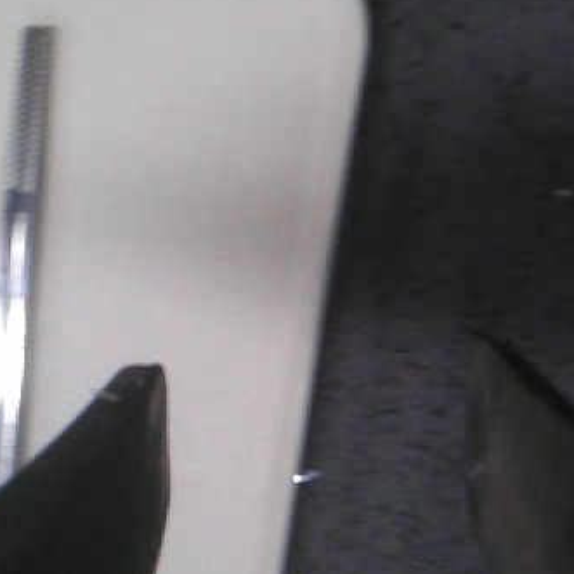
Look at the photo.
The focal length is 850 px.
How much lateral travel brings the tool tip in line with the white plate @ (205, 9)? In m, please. Left by 0.029 meters.
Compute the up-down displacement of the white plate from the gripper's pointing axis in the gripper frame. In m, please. Up by 0.038 meters.
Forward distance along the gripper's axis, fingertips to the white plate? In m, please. 0.116 meters.
